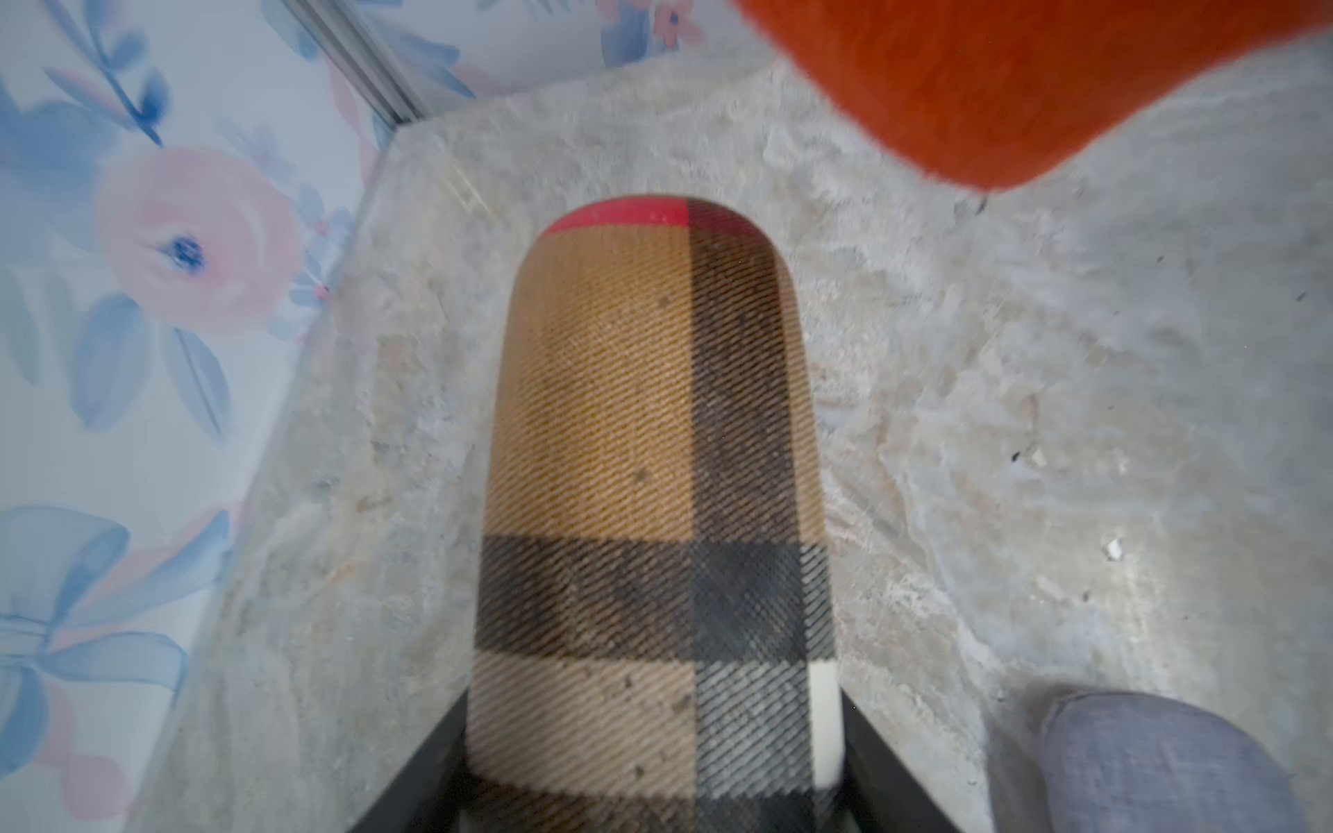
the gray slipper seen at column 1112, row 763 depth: 155 millimeters
